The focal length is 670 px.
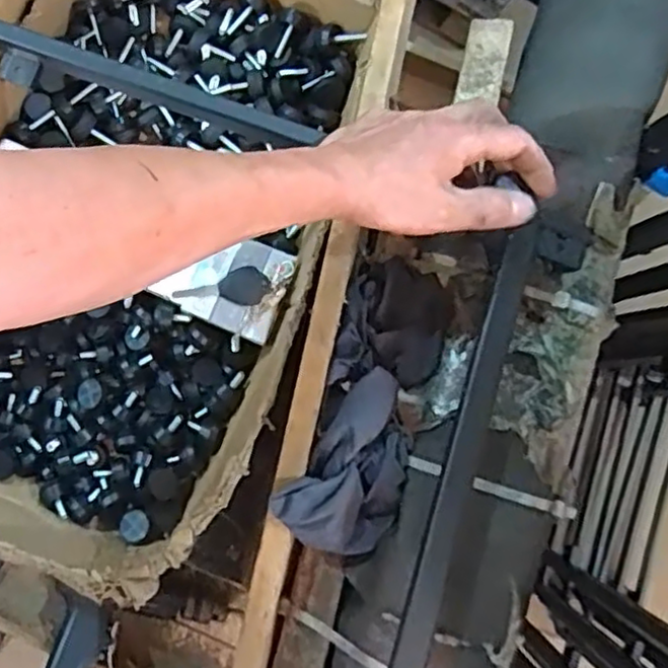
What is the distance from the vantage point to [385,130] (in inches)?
17.99

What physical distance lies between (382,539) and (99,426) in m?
0.268

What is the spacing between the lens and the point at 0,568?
673 millimetres

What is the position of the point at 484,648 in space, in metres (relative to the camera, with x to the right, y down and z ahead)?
(0.089, 0.206, 0.548)

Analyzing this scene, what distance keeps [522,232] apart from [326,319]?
0.154 meters

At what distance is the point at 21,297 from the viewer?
0.303 meters

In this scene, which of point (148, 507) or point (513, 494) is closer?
point (513, 494)

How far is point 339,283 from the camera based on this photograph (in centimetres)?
54.0

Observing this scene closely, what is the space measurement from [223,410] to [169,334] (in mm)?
85

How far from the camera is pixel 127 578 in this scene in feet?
1.726

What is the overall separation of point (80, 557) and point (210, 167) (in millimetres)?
373

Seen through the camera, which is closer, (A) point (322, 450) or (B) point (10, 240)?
(B) point (10, 240)

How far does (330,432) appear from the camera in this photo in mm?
537

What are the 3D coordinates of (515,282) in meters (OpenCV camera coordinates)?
(0.122, -0.044, 0.532)

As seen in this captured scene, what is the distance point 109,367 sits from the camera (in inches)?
24.95

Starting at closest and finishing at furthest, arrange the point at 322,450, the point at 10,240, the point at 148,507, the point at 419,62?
1. the point at 10,240
2. the point at 322,450
3. the point at 148,507
4. the point at 419,62

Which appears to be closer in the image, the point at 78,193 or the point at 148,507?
the point at 78,193

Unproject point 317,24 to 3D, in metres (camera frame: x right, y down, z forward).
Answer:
(-0.016, -0.319, 0.658)

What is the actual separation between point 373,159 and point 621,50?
29.1cm

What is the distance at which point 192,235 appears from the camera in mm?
373

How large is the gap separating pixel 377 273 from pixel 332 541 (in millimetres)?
212

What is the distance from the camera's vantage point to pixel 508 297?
0.531m

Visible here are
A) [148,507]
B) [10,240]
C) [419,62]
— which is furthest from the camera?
[419,62]
